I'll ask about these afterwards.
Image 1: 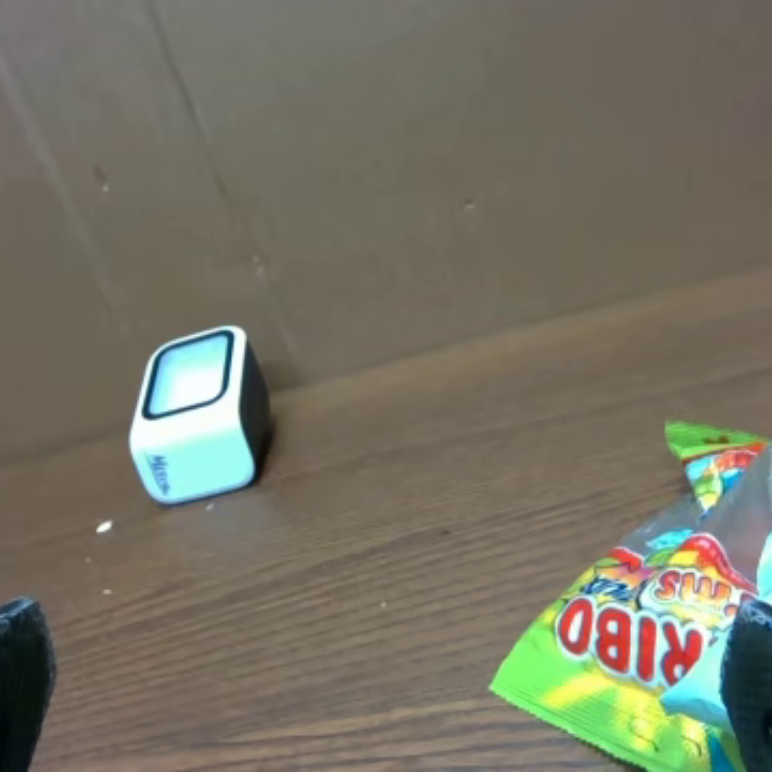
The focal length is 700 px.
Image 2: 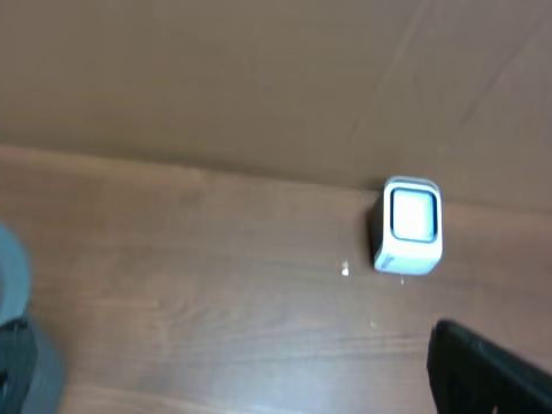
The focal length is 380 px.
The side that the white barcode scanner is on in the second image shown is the right.
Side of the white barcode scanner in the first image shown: left.
